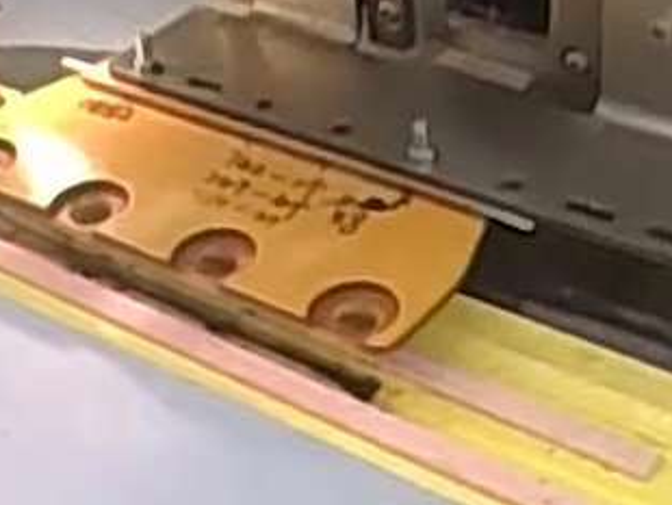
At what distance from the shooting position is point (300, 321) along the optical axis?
1.474 ft

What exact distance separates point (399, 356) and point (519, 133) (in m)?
0.10

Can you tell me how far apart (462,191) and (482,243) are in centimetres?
1.6

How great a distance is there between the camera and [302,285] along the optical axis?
465 millimetres

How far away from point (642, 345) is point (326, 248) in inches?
3.65

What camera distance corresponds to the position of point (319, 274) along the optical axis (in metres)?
0.47

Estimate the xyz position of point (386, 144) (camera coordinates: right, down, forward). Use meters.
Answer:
(0.015, -0.031, 0.480)

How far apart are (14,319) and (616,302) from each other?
0.582ft

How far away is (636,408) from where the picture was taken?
439 mm

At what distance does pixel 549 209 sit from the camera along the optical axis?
457 mm

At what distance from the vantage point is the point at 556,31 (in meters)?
0.51

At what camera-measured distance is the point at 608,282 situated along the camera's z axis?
18.48 inches

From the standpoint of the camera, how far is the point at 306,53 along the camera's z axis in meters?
0.54

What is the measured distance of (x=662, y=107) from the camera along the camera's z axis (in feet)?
1.63

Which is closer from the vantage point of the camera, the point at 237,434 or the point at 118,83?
the point at 237,434

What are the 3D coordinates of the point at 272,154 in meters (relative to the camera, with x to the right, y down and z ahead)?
(-0.019, -0.029, 0.498)

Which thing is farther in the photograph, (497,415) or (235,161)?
(235,161)

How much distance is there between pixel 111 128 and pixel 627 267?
17.7cm

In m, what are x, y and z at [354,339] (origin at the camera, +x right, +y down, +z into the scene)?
(0.005, 0.023, 0.446)

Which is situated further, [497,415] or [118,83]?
[118,83]

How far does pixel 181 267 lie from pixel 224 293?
1.8cm
